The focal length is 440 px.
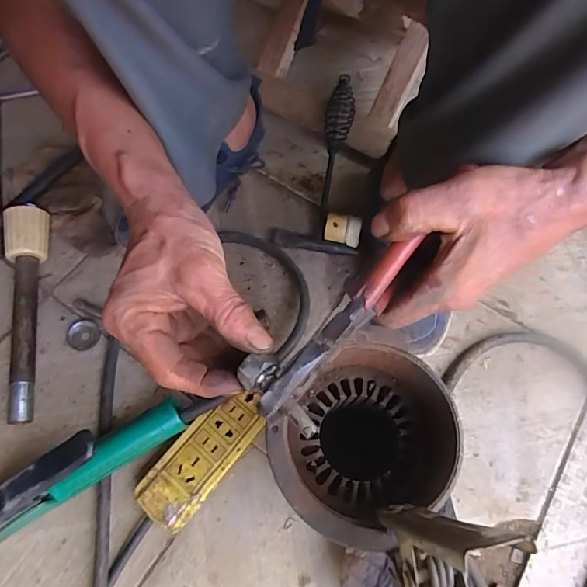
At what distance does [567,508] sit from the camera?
46.5 centimetres

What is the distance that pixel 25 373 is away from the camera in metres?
0.485

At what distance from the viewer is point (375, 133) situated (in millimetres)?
624

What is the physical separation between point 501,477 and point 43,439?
0.499 meters

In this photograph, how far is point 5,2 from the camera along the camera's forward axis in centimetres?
30.9

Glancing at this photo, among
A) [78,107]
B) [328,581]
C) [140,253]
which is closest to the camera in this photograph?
[140,253]

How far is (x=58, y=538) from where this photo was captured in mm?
437

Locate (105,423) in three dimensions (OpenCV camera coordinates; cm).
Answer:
(-20.4, 14.1, 47.4)

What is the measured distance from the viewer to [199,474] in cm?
44.0

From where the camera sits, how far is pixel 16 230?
52.9 centimetres

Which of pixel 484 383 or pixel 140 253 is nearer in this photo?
pixel 140 253

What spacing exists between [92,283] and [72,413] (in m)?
0.160

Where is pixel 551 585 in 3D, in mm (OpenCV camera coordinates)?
(264, 299, 447)

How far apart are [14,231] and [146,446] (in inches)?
12.18

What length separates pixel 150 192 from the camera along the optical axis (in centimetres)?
27.3

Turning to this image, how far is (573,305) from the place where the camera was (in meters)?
0.559

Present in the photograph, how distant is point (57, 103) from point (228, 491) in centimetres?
38.5

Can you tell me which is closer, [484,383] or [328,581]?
[328,581]

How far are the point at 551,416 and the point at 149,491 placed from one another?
1.462 feet

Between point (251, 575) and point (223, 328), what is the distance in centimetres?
30.9

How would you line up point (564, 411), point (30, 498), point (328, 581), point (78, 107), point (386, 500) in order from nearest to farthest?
point (78, 107), point (386, 500), point (30, 498), point (328, 581), point (564, 411)

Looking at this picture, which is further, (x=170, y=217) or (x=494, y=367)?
(x=494, y=367)

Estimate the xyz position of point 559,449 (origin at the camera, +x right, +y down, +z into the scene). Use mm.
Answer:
(297, 174, 489)
